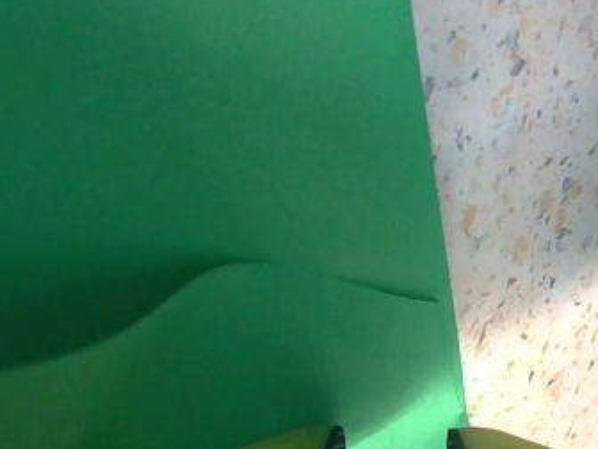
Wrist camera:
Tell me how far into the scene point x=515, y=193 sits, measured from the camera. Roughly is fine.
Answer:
104 millimetres.
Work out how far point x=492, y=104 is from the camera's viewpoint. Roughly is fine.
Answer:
93 millimetres.
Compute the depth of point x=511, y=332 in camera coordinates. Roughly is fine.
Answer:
116 millimetres.
